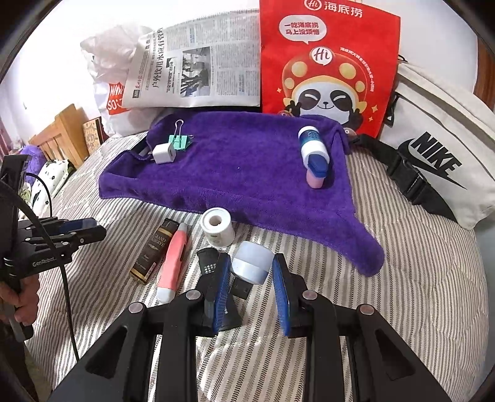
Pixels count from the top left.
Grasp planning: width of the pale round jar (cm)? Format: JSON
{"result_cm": 2.3}
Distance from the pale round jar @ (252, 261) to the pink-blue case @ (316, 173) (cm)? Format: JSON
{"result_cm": 14.2}
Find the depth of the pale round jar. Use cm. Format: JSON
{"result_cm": 10.9}
